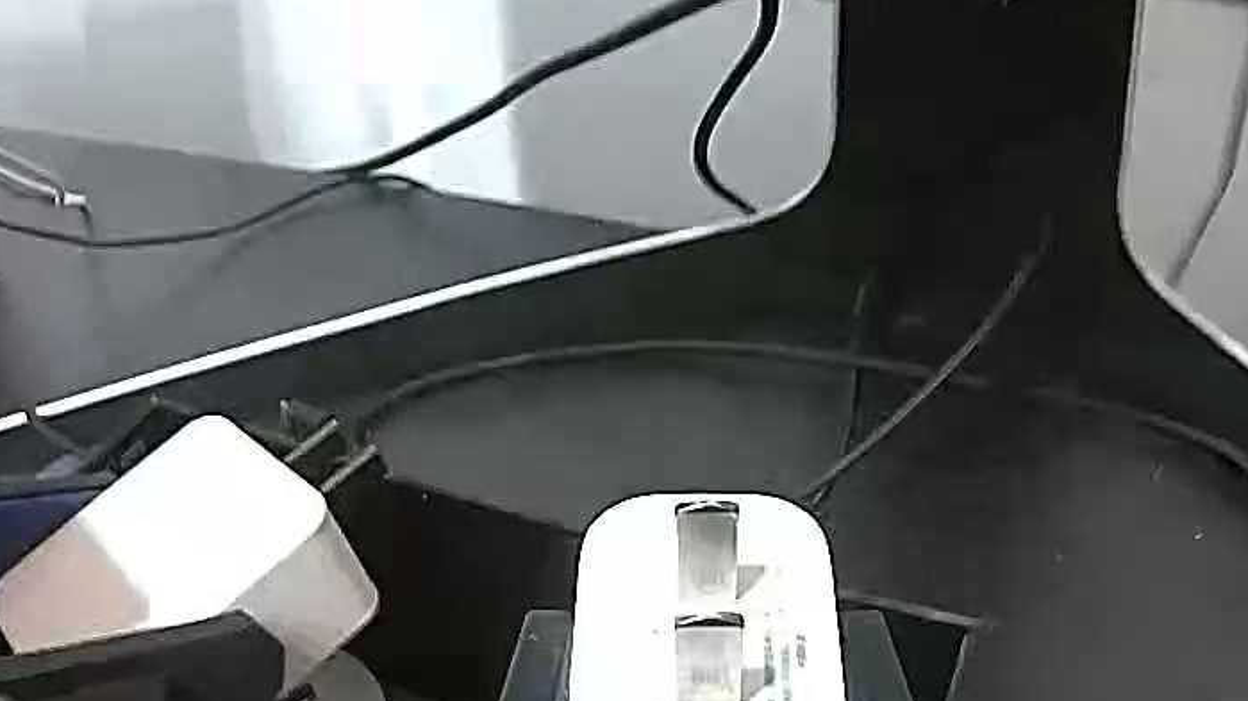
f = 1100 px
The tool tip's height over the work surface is ninety-four millimetres.
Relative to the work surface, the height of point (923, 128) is seventy-four millimetres.
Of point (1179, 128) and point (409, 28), point (1179, 128) is higher.
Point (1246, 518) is zero millimetres above the work surface.
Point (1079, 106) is eighty-nine millimetres above the work surface.
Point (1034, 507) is zero millimetres above the work surface.
